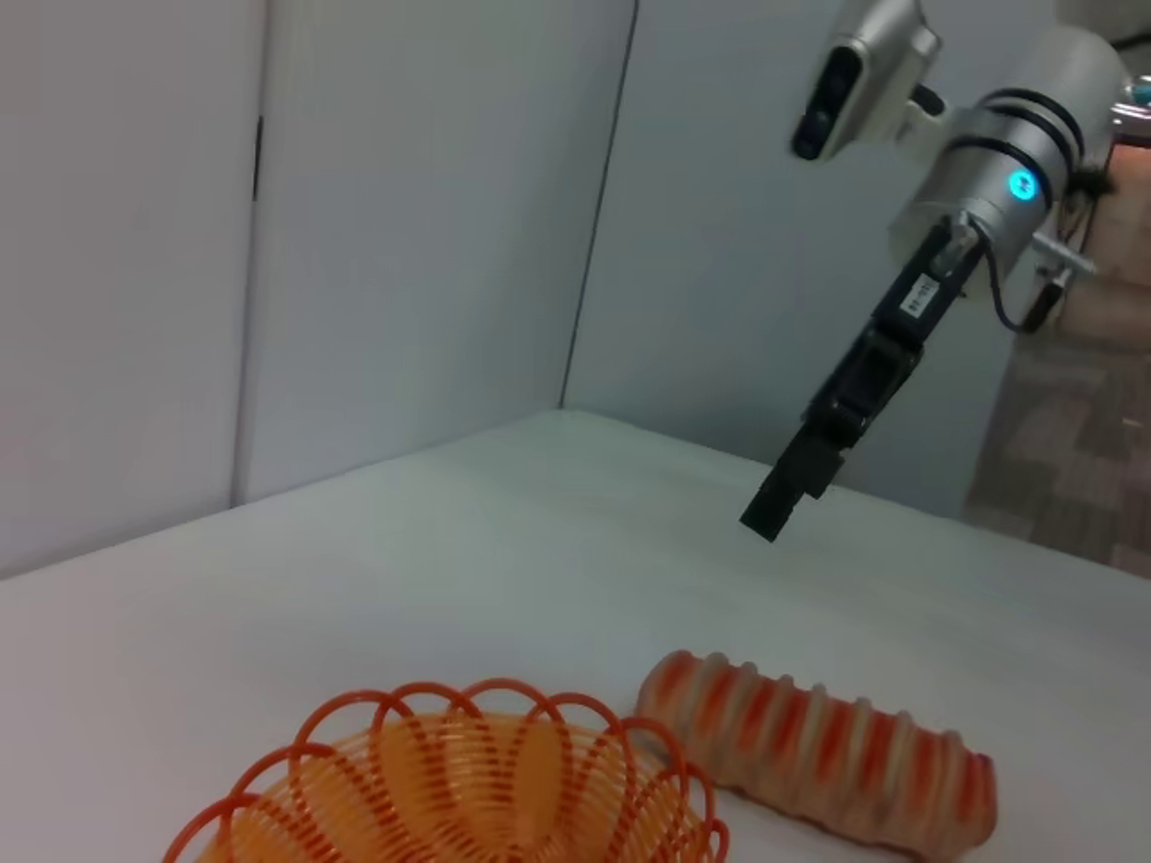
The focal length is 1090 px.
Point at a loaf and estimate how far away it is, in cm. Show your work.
Location: (853, 768)
Edges: (639, 700), (996, 813)
Span in pixels = sqrt((996 - 639)^2 + (813 - 700)^2) = 374 px
Physical span: about 13.2 cm
Depth = focal length * physical span / span in pixels = 1090 * 13.2 / 374 = 38.5 cm
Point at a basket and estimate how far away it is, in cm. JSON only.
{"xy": [457, 782], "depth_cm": 34.4}
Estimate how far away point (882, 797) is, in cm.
38.5
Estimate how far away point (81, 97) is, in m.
0.462
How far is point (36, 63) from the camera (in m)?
0.441
